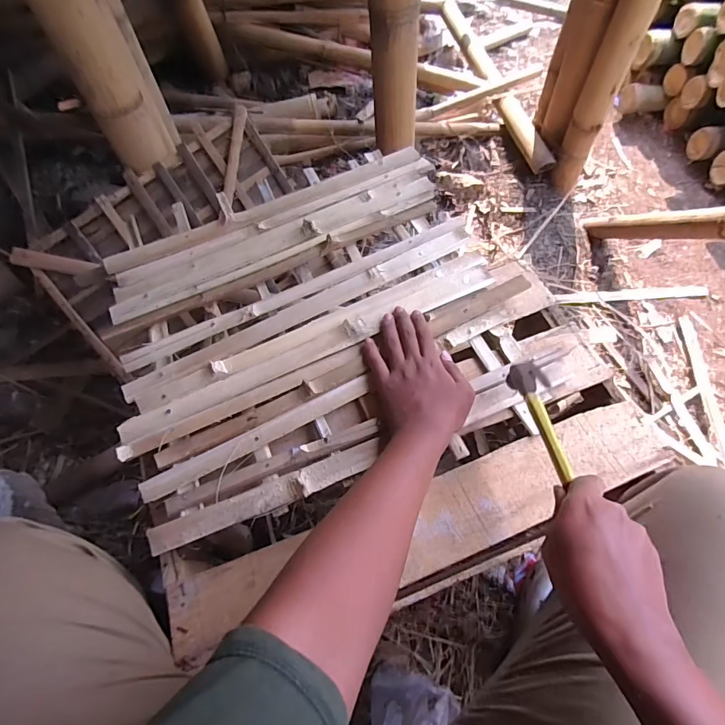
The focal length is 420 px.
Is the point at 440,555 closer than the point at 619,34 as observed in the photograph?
Yes

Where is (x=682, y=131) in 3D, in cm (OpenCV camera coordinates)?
(100.5, -72.6, 133.6)

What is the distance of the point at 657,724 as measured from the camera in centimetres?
26.4

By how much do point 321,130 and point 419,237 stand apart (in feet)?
2.179

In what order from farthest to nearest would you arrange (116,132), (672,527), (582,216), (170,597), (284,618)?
(582,216) > (116,132) > (170,597) > (672,527) > (284,618)

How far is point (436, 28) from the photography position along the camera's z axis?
5.217ft

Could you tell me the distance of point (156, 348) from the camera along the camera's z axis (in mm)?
543

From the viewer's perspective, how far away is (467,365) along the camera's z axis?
1.873 feet

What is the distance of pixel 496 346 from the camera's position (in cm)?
56.4

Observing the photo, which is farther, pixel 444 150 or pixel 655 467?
pixel 444 150

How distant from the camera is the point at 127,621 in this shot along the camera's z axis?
36.8 centimetres

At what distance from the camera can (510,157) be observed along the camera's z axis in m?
1.239

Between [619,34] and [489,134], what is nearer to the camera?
[619,34]

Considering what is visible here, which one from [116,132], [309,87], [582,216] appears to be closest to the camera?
[116,132]

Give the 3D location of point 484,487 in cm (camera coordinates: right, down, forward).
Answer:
(14.3, 14.6, 49.6)

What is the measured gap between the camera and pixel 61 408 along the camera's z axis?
0.890m

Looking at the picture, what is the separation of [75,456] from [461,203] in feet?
3.658

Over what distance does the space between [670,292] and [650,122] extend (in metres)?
0.724

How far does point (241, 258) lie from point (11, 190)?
0.918 m

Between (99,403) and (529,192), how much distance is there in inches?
47.91

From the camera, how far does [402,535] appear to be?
361mm

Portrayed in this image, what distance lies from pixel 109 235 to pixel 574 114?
110.4cm

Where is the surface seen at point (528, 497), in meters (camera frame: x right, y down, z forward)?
(0.190, 0.155, 0.487)
